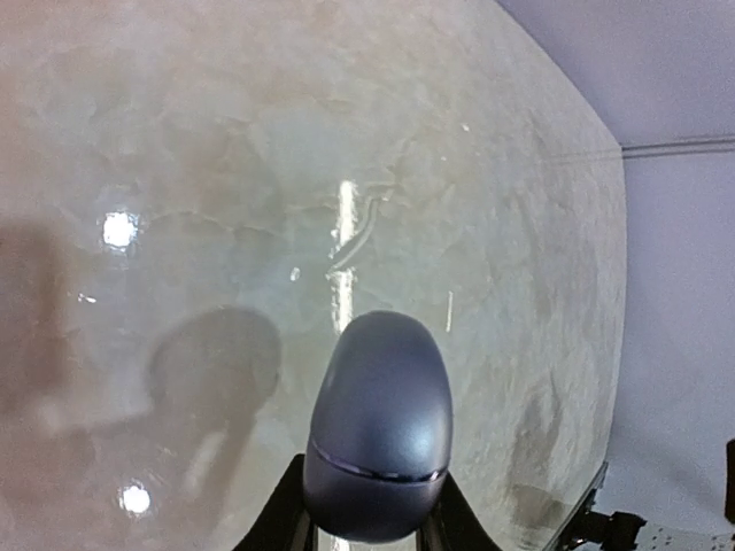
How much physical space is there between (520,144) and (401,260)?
0.628ft

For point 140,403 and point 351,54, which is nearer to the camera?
point 140,403

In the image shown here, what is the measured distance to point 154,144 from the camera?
12.5cm

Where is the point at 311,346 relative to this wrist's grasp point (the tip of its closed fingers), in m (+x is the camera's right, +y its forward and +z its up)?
(-0.024, 0.083, 0.018)

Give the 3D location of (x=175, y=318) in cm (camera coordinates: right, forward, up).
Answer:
(-7.1, 13.4, -1.8)

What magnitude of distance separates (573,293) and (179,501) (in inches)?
17.55

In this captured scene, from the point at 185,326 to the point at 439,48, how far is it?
0.771 ft

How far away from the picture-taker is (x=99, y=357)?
4.48 inches

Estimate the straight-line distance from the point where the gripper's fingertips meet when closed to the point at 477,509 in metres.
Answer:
0.28

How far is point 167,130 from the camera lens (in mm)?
128

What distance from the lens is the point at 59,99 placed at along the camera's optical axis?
99 mm

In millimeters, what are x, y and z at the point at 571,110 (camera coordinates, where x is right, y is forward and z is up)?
(269, 431, 208)

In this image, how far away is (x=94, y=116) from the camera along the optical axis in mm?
109

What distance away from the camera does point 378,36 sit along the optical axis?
19.9 centimetres

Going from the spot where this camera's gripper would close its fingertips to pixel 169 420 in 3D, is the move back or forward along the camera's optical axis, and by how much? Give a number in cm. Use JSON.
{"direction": "forward", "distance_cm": 3.8}

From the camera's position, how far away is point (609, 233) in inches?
22.15

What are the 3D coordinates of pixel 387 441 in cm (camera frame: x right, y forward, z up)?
(0.4, 6.2, -2.9)

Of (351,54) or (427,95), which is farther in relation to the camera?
(427,95)

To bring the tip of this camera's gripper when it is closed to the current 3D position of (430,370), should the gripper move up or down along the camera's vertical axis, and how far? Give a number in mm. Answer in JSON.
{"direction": "up", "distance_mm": 33}

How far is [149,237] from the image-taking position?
127 mm

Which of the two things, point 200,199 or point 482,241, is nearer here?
point 200,199

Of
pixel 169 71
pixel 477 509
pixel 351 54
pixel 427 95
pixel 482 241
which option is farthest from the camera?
pixel 477 509

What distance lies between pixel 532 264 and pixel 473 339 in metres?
0.11

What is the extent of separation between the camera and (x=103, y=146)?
0.369ft

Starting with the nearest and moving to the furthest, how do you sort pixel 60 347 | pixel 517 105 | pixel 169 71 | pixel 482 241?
pixel 60 347 < pixel 169 71 < pixel 482 241 < pixel 517 105

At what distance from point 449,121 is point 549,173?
18.2 centimetres

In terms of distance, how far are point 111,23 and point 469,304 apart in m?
0.26
